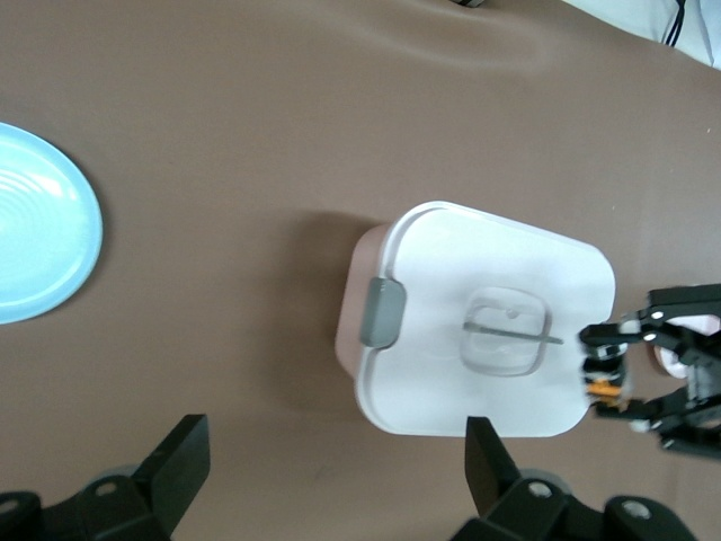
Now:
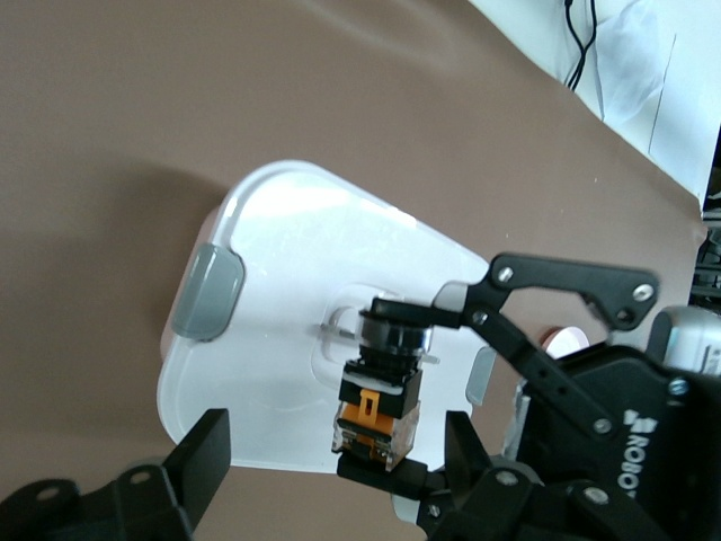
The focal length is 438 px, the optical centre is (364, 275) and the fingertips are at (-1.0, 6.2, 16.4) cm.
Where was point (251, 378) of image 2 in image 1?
[418, 370]
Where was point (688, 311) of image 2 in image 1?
out of view
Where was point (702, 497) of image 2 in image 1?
out of view
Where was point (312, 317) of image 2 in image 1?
[456, 318]
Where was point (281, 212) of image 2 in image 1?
[426, 244]
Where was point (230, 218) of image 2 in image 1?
[390, 256]
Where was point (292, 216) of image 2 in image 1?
[434, 246]
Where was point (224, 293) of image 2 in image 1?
[394, 313]
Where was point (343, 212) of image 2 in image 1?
[474, 234]
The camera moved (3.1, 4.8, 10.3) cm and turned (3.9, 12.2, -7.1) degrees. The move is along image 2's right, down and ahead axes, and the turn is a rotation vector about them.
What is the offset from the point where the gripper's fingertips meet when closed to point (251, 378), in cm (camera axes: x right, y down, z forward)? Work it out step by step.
In image 1: (418, 370)
Lens distortion: small
Corrected for the turn = (418, 370) rotated by (-3.9, -12.2, 7.1) degrees = (310, 402)
Disparity in x = 310 - 251 = 59 px
Pixels from centre = 310 - 364 = -54 px
Depth = (focal length * move right - pixels from centre * move ahead) / disparity = (438 * 3.1 - (-54) * 10.3) / 59 = (1357.8 - (-556.2)) / 59 = 1914 / 59 = 32.4 cm
Right of the camera = (x - centre x) * depth / focal length = (251 - 364) * 32.4 / 438 = -8.4 cm
Down from the camera = (y - centre y) * depth / focal length = (378 - 275) * 32.4 / 438 = 7.6 cm
From the fingertips = (right, down, depth) - fingertips = (-8.4, 7.6, 32.4) - (-1.0, 6.2, 16.4) = (-7.4, 1.4, 16.0) cm
If I closed now, would that point be between the fingertips? no
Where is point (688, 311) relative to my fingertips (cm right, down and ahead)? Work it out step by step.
In image 1: out of view, so can't triangulate
Depth ~ 20.0 cm
Right of the camera ~ 15.0 cm
Down from the camera ~ 1.7 cm
From the fingertips = (right, down, depth) - fingertips = (15.0, 1.7, 20.0) - (-1.0, 6.2, 16.4) = (16.0, -4.5, 3.6) cm
If I closed now, would that point be between the fingertips? no
